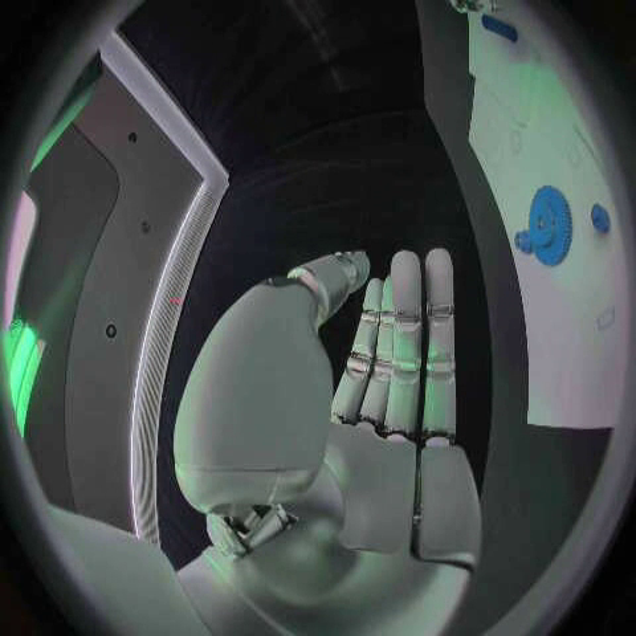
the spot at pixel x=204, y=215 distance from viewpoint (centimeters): 120
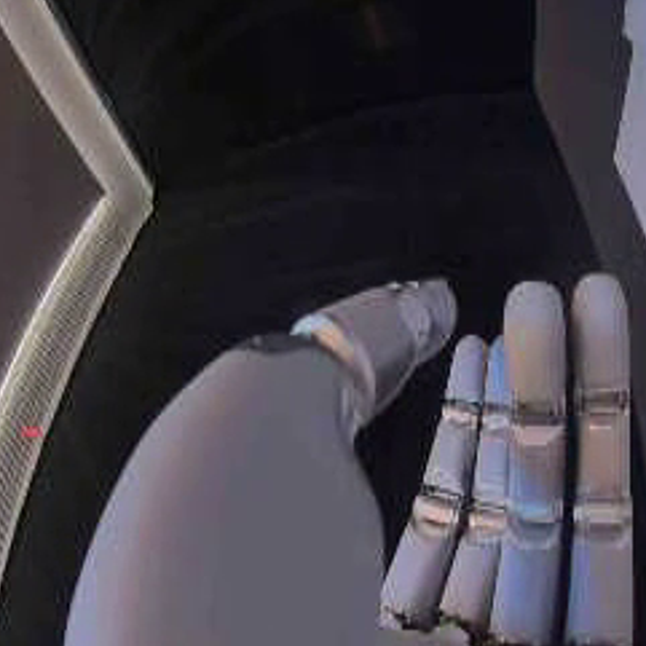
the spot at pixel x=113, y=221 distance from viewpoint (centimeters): 143
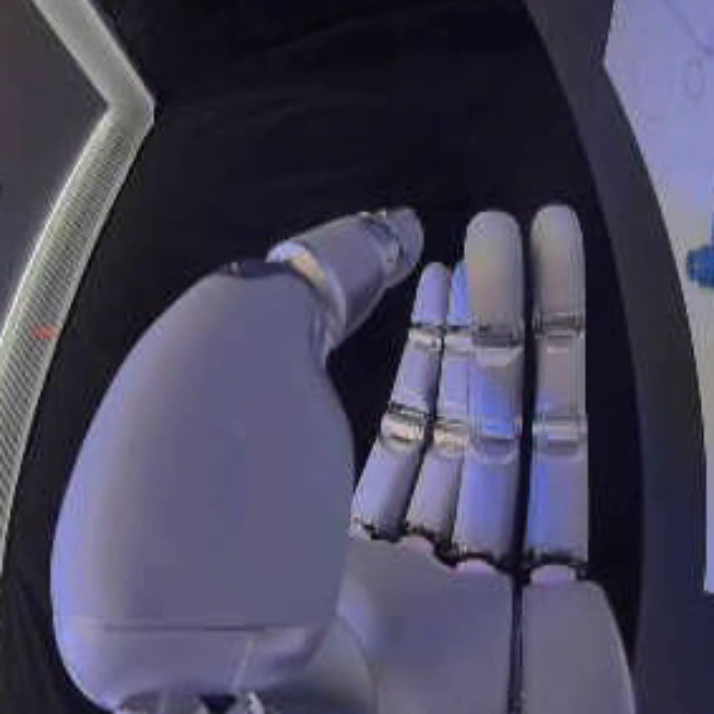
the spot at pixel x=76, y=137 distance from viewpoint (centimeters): 104
